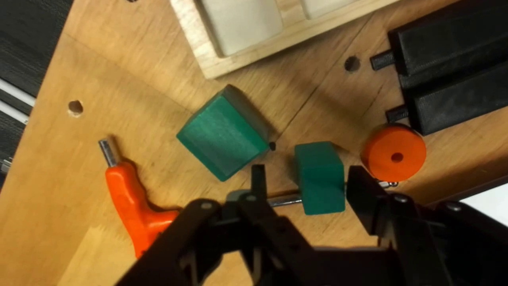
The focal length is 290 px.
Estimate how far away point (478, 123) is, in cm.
18.2
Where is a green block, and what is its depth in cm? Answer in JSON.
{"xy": [223, 134], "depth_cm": 15.9}
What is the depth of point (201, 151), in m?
0.163
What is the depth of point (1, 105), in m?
1.108
